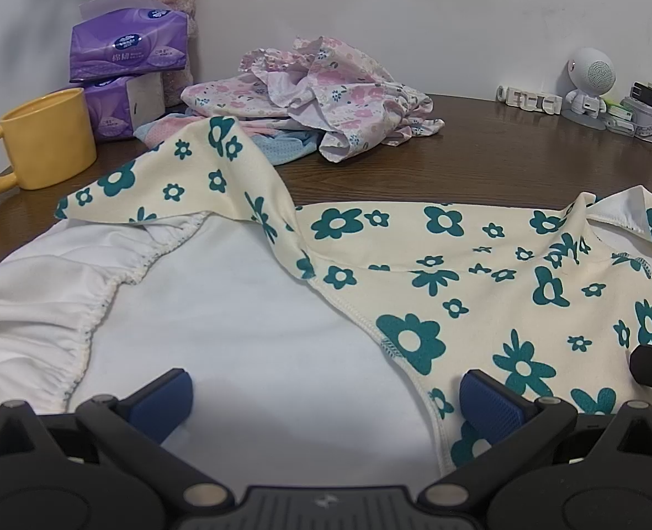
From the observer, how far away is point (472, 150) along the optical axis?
387 millimetres

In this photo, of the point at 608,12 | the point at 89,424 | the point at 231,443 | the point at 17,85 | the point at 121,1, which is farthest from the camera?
the point at 17,85

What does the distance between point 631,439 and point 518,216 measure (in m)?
0.216

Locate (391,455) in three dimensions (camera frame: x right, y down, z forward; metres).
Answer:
(0.023, 0.067, 0.132)

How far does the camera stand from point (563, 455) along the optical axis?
0.269ft

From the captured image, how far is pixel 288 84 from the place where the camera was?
0.355 m

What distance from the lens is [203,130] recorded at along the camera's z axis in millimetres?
236

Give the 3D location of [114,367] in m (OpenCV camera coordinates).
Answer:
(-0.091, 0.044, 0.157)

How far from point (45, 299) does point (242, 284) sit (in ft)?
0.342

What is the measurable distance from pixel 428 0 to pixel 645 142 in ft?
1.451

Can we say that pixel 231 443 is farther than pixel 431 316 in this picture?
No

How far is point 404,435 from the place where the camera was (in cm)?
13.8

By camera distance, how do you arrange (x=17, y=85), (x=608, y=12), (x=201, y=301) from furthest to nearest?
(x=17, y=85) → (x=608, y=12) → (x=201, y=301)

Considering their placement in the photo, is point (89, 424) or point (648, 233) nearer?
point (89, 424)

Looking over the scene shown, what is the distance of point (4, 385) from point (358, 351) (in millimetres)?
159

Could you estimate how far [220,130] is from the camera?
0.226 m

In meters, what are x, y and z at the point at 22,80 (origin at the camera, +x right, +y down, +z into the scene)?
(-0.577, -0.357, 0.566)

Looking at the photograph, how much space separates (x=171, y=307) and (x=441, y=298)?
130 mm

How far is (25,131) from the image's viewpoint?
28.9cm

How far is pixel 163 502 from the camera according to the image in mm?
58

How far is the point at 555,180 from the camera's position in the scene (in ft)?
1.127

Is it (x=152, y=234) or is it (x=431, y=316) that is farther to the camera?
(x=152, y=234)

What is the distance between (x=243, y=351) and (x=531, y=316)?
0.137 metres
